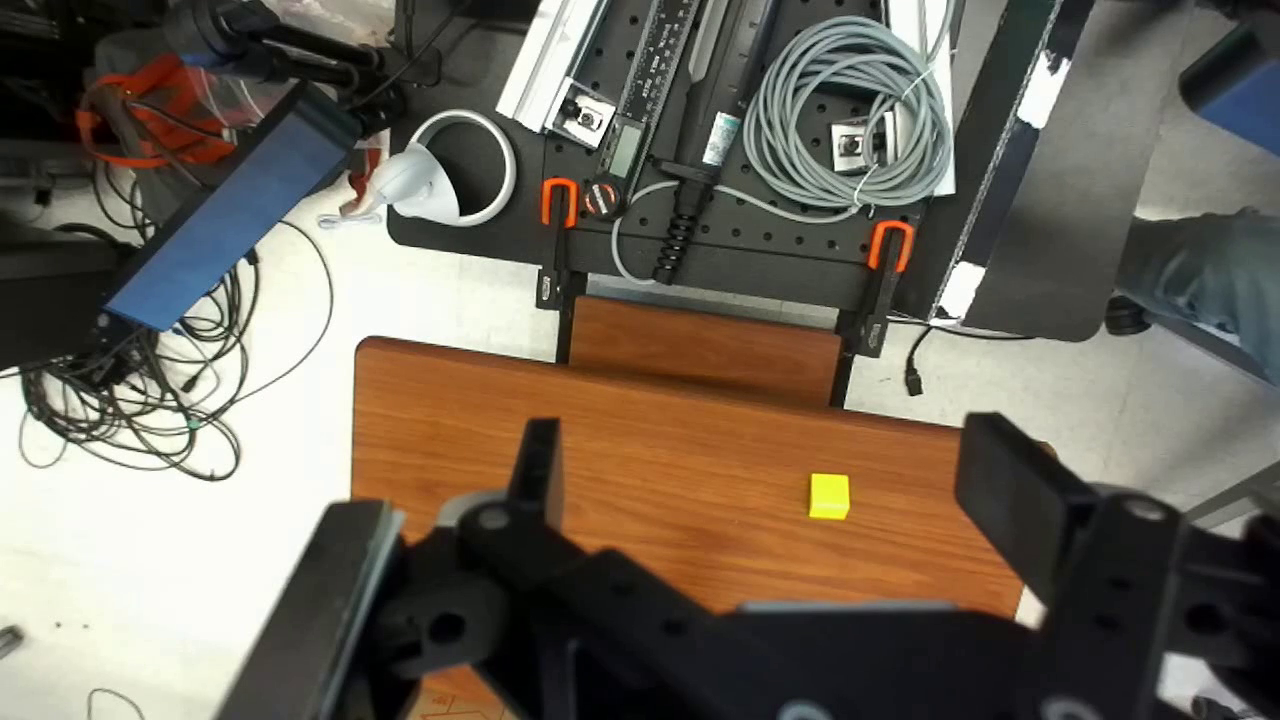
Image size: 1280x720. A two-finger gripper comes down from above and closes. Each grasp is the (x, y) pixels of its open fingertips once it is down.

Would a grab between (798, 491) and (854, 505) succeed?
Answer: Yes

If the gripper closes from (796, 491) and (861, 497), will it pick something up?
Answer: Yes

